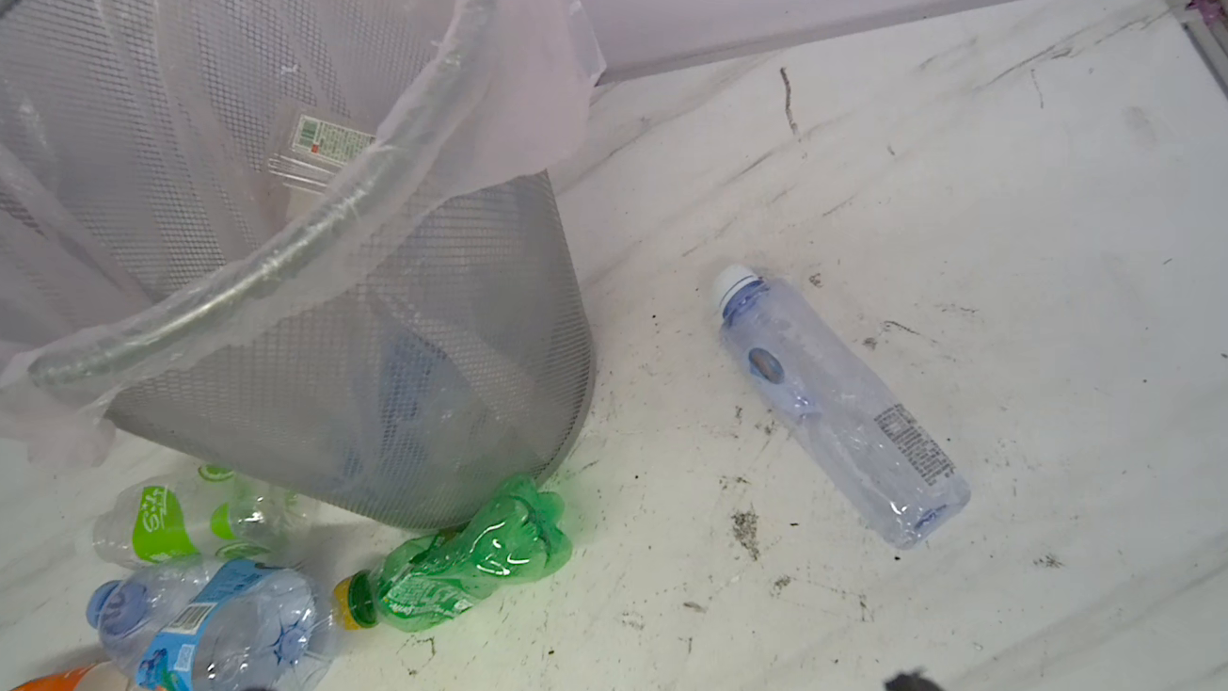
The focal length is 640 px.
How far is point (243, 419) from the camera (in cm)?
22.2
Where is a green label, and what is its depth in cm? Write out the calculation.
Position in the image: (158, 540)
Opposite edges: (151, 486), (167, 560)
Apparent span = sqrt((167 - 151)^2 + (560 - 486)^2) = 76 px
Actual span ≈ 4.8 cm
Depth = focal length * actual span / apparent span = 640 * 4.8 / 76 = 40.4 cm
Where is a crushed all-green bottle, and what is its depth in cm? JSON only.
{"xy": [440, 575], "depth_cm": 34.5}
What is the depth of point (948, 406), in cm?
38.5
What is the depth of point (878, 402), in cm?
34.7
